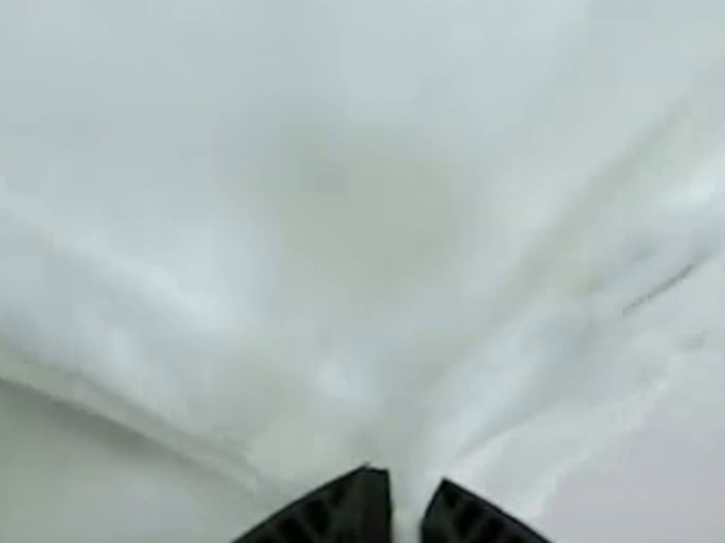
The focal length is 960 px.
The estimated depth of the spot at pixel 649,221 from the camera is 15.9cm.
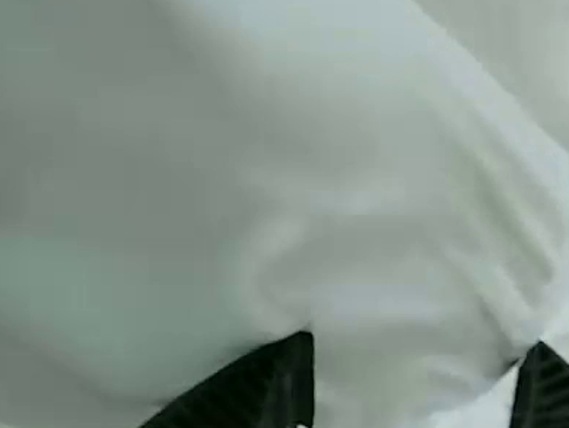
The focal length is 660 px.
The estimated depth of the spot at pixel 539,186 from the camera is 12.9cm.
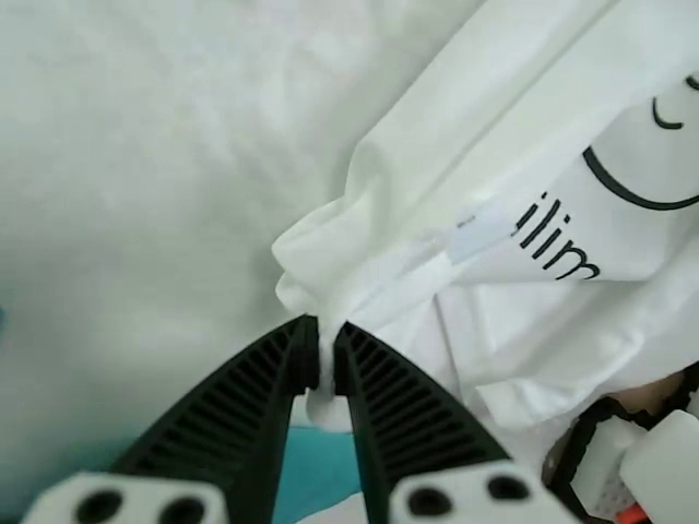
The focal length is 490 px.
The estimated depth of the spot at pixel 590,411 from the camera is 22.9cm.
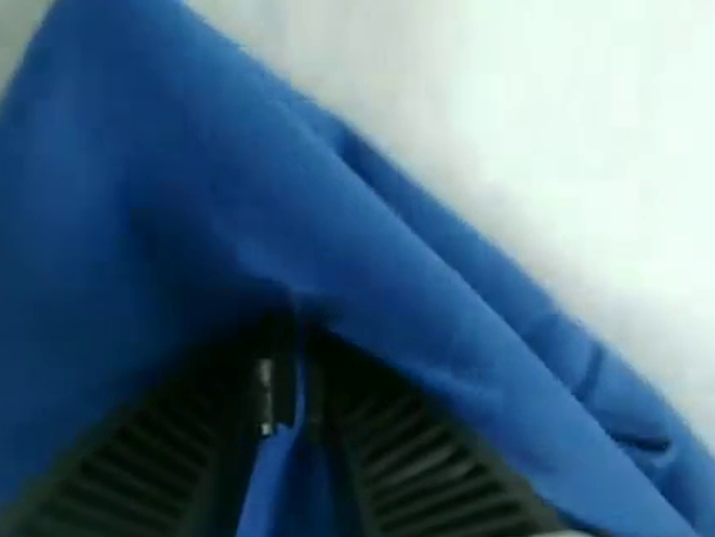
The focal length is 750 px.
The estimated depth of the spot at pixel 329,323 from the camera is 12.1cm.
